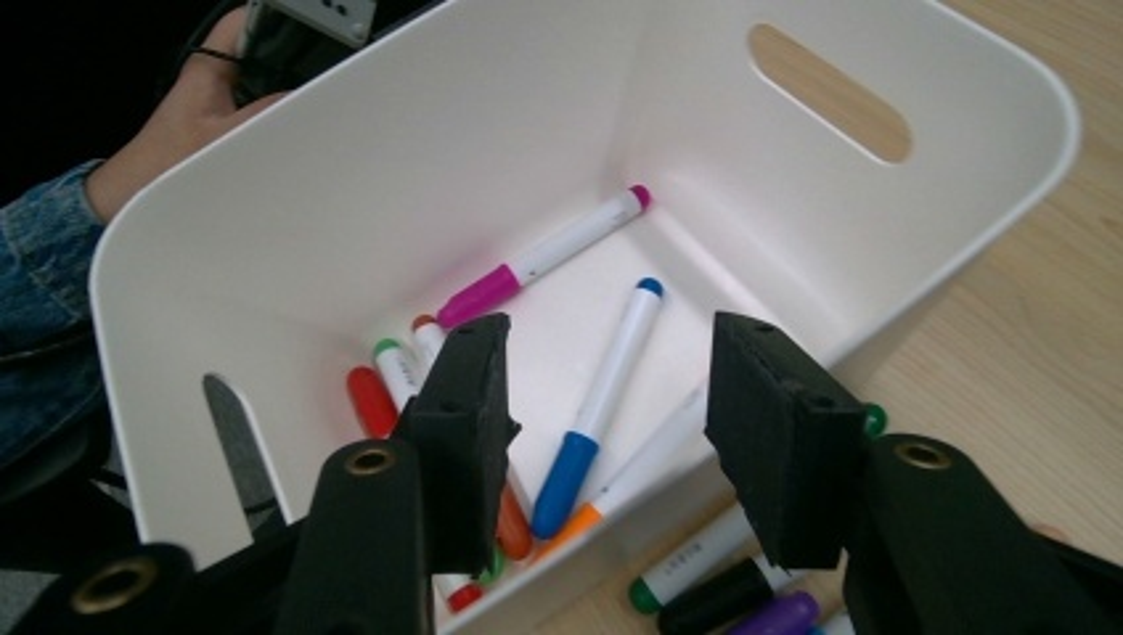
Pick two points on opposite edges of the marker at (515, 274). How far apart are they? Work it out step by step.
Actual size ~ 13.3 cm
Edge pixels: (441, 321), (648, 192)
Size in the image = sqrt((648 - 441)**2 + (321 - 192)**2) = 244 px
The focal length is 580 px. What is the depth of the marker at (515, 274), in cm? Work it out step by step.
Depth = focal length * actual size / size in the image = 580 * 13.3 / 244 = 31.6 cm
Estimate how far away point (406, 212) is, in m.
0.26
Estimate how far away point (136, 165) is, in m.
0.28
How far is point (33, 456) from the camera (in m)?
0.32
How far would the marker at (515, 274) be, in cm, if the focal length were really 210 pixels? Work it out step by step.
Depth = focal length * actual size / size in the image = 210 * 13.3 / 244 = 11.4 cm
